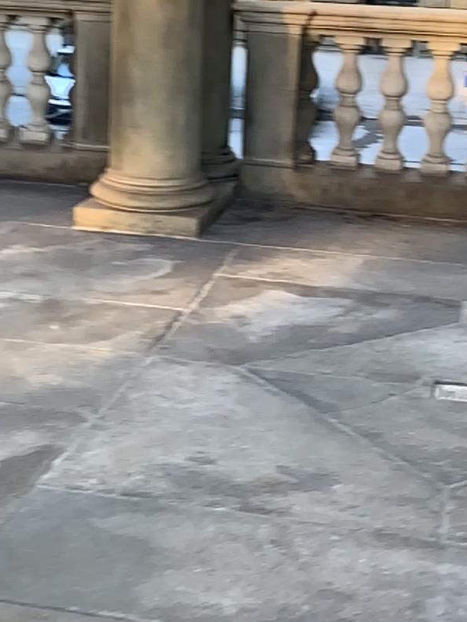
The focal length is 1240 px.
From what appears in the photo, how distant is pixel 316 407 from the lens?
12.1 ft

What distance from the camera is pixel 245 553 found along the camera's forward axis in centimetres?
283

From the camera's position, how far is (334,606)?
2.63 meters

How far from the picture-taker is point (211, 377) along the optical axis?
3.87 metres

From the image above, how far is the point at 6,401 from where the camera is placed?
361 centimetres

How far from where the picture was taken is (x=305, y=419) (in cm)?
358

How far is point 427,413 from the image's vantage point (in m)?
3.66
